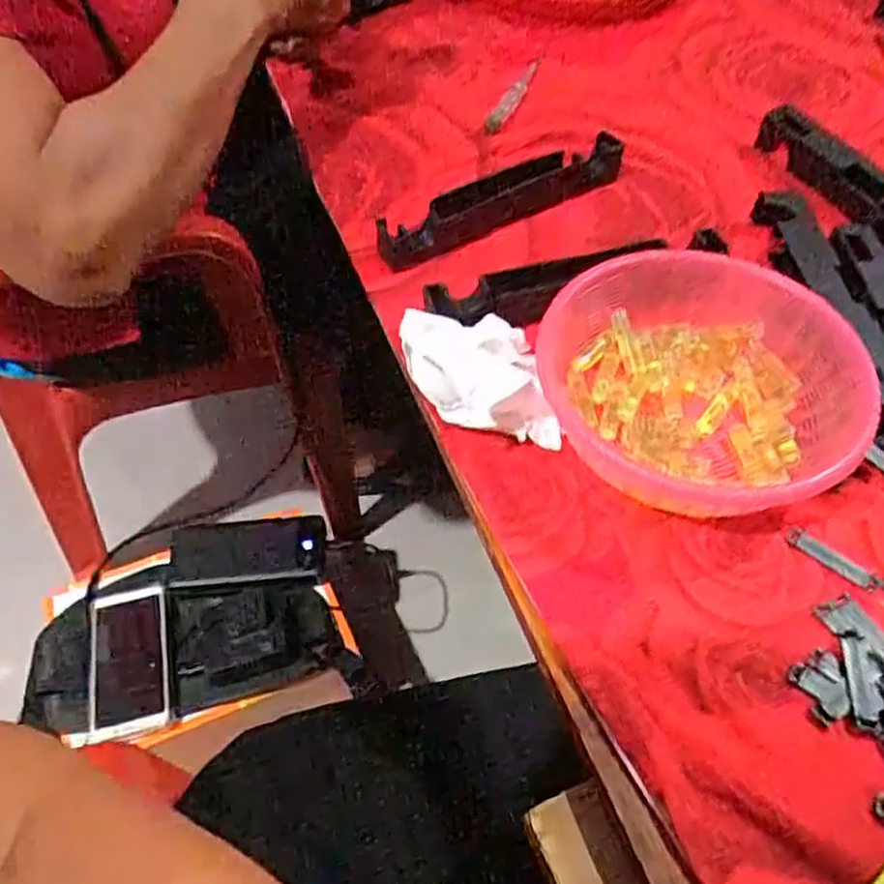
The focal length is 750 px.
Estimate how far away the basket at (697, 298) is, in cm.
40.4
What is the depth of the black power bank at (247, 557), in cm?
75.7
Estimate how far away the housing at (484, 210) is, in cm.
52.1
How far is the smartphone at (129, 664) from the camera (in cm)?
70.5
